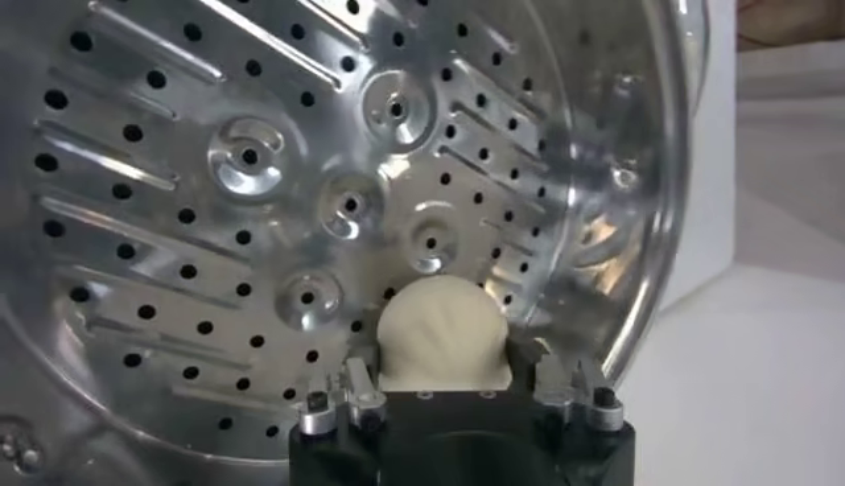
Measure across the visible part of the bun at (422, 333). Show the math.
Actual size ~ 6.9 cm
Opposite edges: (376, 333), (507, 333)
Apparent size = 507 - 376 = 131 px
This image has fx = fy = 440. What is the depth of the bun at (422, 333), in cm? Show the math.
Distance = focal length * actual size / apparent size = 440 * 6.9 / 131 = 23.2 cm
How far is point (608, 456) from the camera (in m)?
0.139
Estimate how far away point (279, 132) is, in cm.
19.3
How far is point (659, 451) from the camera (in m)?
0.432
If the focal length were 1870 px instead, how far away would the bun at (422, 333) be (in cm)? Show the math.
Distance = focal length * actual size / apparent size = 1870 * 6.9 / 131 = 98.5 cm
